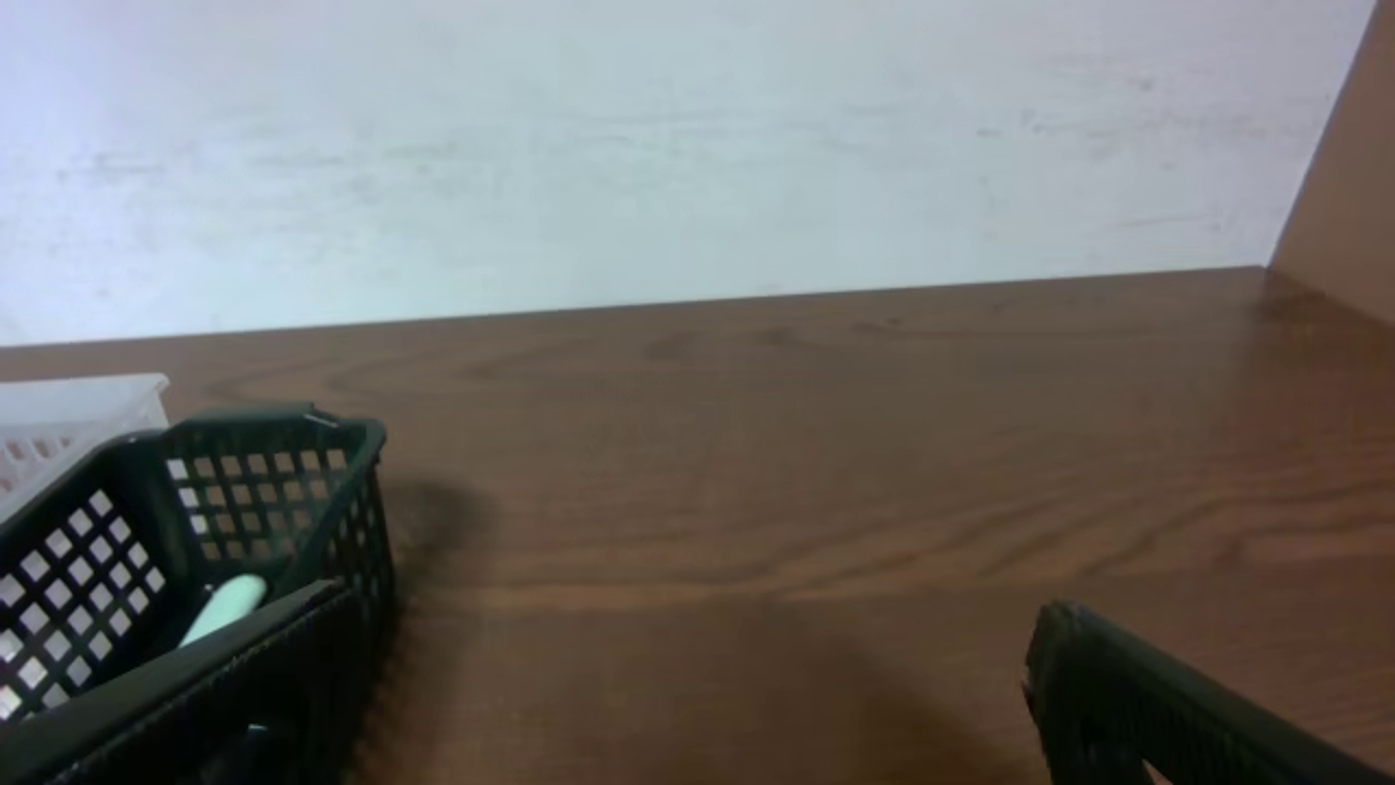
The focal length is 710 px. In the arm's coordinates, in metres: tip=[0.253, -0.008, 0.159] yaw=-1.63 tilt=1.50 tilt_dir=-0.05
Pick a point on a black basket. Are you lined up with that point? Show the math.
Black basket: at (225, 498)
Spot straight below the gripper: below the image
Gap right in the image ~ -0.230 m
Gap up in the image ~ 0.195 m
Image right, in the arm's axes = (cos(yaw), sin(yaw)) = (cos(-1.63), sin(-1.63)) = (-0.059, -0.998)
Image up, in the arm's axes = (-sin(yaw), cos(yaw)) = (0.998, -0.059)
Move = gap right * image right + gap up * image up = -0.230 * (-0.059, -0.998) + 0.195 * (0.998, -0.059) = (0.208, 0.218) m
Target = tip + move = (0.253, -0.008) + (0.208, 0.218) = (0.461, 0.210) m
Length of the move = sqrt(0.208**2 + 0.218**2) = 0.301 m
Lined up (within 0.02 m)? 0.301 >= 0.02, so no
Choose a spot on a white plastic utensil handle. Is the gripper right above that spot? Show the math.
White plastic utensil handle: at (240, 587)
Spot straight below the gripper: below the image
Gap right in the image ~ -0.227 m
Gap up in the image ~ 0.175 m
Image right, in the arm's axes = (cos(yaw), sin(yaw)) = (cos(-1.63), sin(-1.63)) = (-0.059, -0.998)
Image up, in the arm's axes = (-sin(yaw), cos(yaw)) = (0.998, -0.059)
Move = gap right * image right + gap up * image up = -0.227 * (-0.059, -0.998) + 0.175 * (0.998, -0.059) = (0.188, 0.216) m
Target = tip + move = (0.253, -0.008) + (0.188, 0.216) = (0.441, 0.208) m
Length of the move = sqrt(0.188**2 + 0.216**2) = 0.286 m
Lined up (within 0.02 m)? 0.286 >= 0.02, so no
